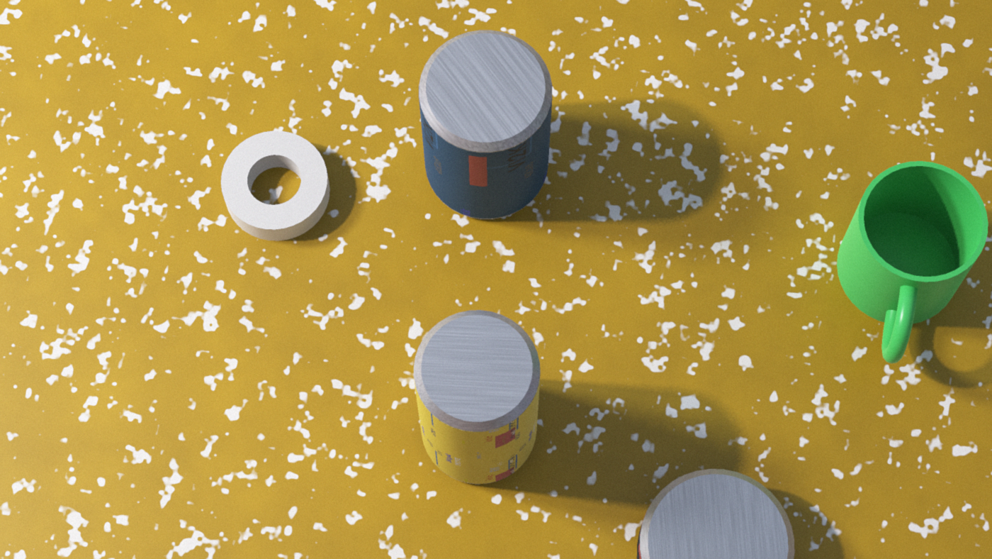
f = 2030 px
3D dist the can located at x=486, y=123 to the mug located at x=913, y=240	10.8 inches
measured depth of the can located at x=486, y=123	43.8 inches
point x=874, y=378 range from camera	46.4 inches
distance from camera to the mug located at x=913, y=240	47.3 inches
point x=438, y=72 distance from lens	44.2 inches
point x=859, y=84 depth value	48.8 inches
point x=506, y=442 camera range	42.5 inches
